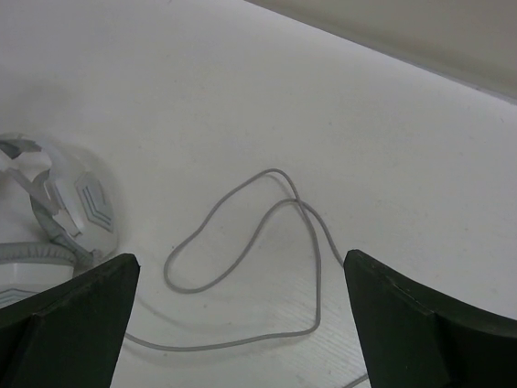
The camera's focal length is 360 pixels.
> From fingertips to the earcup at (57, 233), what's the distance? Tell me briefly.
Around 28 cm to the earcup at (57, 233).
> Teleop check — nudging the hand 10 cm forward, would it still be short of the headphones?
no
> How far do I shift left or right to line up with the headphones? Tell me briefly.
Just about 22 cm to the left.
